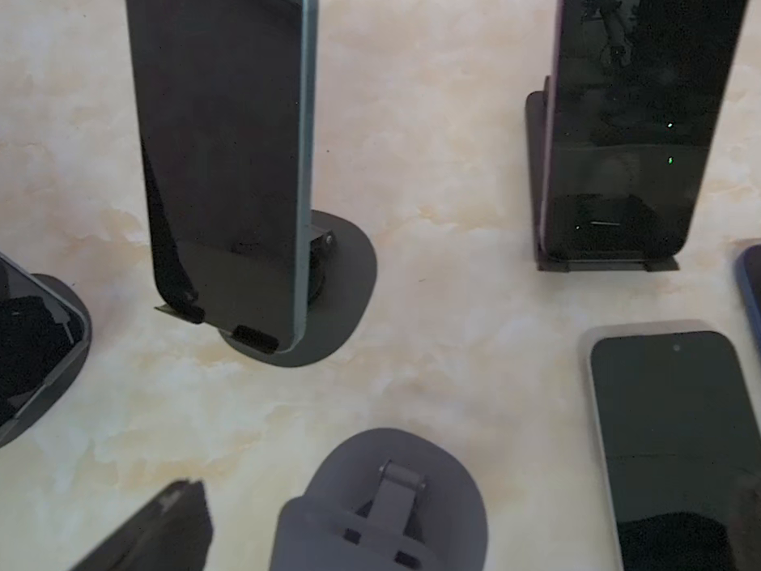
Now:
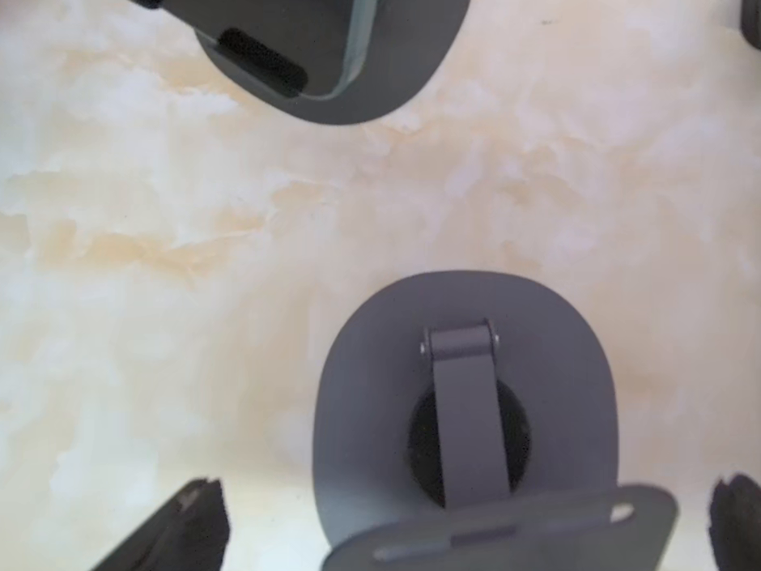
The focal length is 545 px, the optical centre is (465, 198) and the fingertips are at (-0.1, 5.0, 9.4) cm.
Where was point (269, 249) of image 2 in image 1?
[264, 453]
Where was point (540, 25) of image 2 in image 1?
[418, 283]
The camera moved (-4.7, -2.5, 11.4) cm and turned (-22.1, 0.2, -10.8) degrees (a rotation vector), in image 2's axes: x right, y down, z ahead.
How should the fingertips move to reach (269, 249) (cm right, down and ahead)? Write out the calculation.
Match in image 1: (264, 453)
Lens distortion: small, but non-square pixels can throw off triangulation
Depth ≈ 15.5 cm
Right of the camera = (x − centre x) × depth / focal length = (269 − 465) × 15.5 / 545 = -5.6 cm
Down from the camera = (y − centre y) × depth / focal length = (249 − 198) × 15.5 / 545 = 1.5 cm
From the fingertips = (right, down, depth) − fingertips = (-5.6, 1.5, 15.5) − (-0.1, 5.0, 9.4) = (-5.5, -3.5, 6.1) cm
Would the fingertips close on that exact spot? no
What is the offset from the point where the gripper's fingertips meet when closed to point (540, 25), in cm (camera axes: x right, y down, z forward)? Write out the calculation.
Match in image 1: (418, 283)
Lens distortion: small
Without the rotation = (418, 283) rotated by (22.1, -0.2, 10.8) degrees = (420, 60)
Shift in x = 420 − 540 = -120 px
Pixels from centre = 420 − 465 = -45 px
Depth = (focal length × move right − pixels from centre × move ahead) / shift = (545 × (-4.7) − (-45) × 11.4) / (-120) = (-2561.5 − (-513)) / (-120) = -2048.5 / (-120) = 17.1 cm
Right of the camera ≈ 2.3 cm
Down from the camera ≈ -5.1 cm
From the fingertips = (right, down, depth) − fingertips = (2.3, -5.1, 17.1) − (-0.1, 5.0, 9.4) = (2.4, -10.1, 7.7) cm
Would the fingertips close on that exact spot? no
